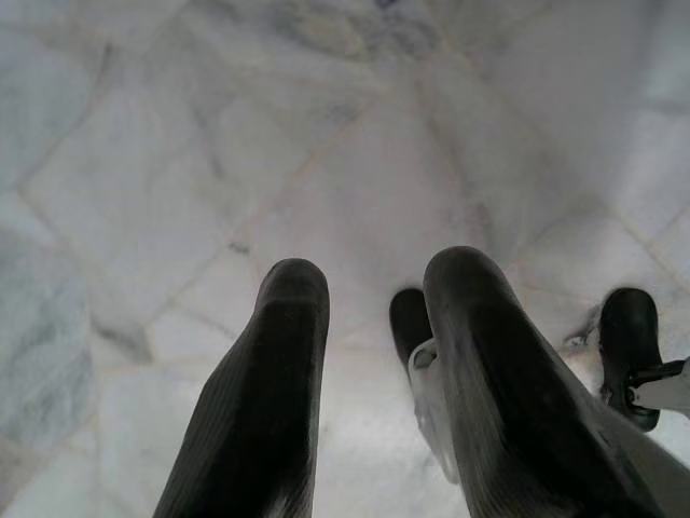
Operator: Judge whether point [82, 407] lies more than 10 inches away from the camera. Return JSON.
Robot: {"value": true}
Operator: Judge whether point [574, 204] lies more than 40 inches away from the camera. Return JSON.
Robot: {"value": false}
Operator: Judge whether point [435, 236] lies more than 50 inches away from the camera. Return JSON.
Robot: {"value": false}
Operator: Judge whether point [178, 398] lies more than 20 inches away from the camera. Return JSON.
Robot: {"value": true}
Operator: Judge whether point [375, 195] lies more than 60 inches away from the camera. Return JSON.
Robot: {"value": false}
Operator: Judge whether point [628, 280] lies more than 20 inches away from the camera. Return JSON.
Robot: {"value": true}
